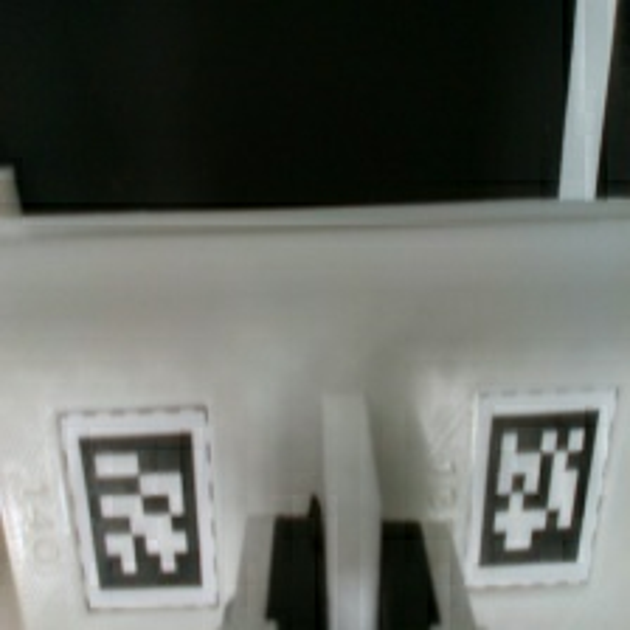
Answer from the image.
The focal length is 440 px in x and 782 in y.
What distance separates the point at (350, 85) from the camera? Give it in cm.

Estimated at 13 centimeters.

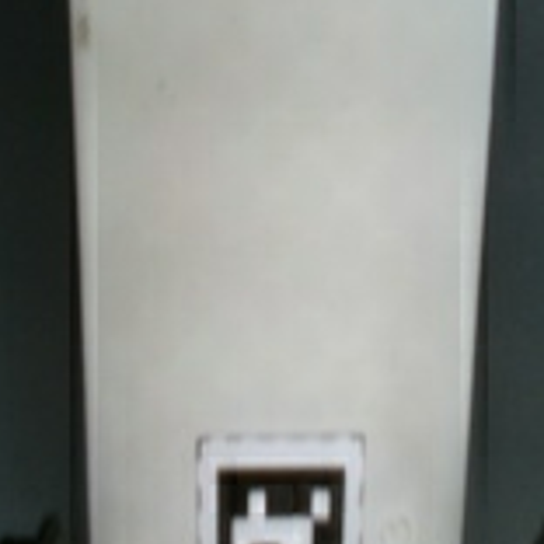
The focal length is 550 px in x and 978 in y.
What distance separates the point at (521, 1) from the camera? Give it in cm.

Estimated at 11 centimeters.

